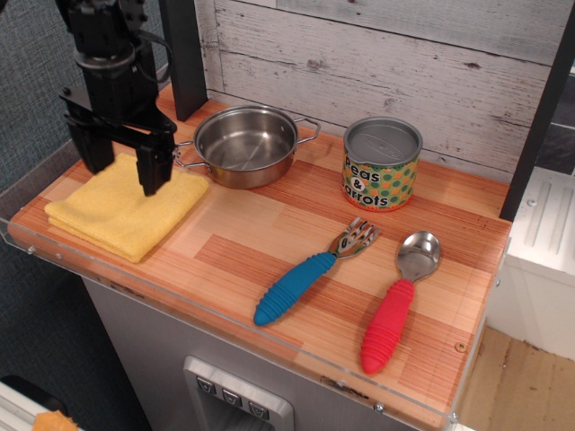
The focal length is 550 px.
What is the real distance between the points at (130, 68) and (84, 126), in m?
0.068
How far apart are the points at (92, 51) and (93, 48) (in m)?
0.003
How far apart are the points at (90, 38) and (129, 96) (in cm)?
5.0
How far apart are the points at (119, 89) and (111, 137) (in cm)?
5.2
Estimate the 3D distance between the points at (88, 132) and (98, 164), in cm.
3.5
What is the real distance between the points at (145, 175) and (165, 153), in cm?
2.6
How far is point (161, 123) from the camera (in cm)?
39.3
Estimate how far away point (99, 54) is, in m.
0.364
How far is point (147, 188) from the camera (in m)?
0.426
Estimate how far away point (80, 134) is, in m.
0.420
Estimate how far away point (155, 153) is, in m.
0.402
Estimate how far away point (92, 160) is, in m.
0.441
